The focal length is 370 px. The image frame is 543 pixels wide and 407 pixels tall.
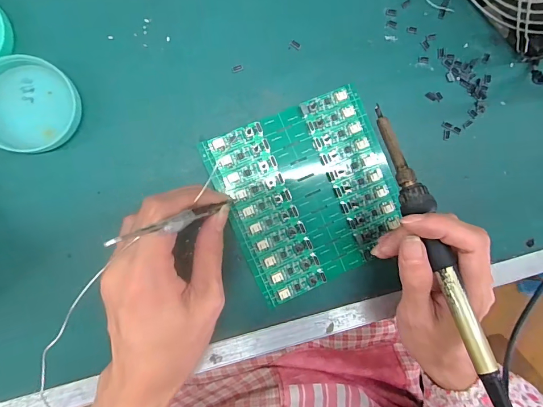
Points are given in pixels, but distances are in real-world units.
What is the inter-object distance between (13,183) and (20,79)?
0.073 m

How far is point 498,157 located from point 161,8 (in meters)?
0.304

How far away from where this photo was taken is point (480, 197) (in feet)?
1.015

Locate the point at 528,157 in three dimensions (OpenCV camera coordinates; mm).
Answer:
(231, -41, 307)

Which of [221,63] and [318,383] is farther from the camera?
[318,383]

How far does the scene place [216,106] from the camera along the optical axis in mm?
287

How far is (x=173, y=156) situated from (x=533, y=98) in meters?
0.312

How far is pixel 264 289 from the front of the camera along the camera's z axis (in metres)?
0.293

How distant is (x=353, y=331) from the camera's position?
43.1 cm

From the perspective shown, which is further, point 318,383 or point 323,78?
point 318,383

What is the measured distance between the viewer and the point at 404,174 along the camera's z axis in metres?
0.239

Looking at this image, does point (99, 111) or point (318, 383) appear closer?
point (99, 111)

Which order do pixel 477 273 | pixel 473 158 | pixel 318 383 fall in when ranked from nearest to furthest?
pixel 477 273 < pixel 473 158 < pixel 318 383

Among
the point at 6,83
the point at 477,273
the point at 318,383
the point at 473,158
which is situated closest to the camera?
the point at 477,273

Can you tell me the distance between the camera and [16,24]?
275 millimetres

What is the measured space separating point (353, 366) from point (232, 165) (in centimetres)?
27.5

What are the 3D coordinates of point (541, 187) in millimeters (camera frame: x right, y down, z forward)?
(246, -15, 311)

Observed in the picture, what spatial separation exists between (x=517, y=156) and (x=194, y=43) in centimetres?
29.0

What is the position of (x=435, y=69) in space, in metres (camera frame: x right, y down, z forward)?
(0.140, -0.114, 0.298)

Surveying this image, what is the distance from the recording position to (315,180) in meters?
0.292

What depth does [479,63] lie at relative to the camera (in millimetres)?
299

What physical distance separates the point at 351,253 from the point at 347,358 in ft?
0.581

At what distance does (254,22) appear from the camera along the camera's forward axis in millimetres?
288
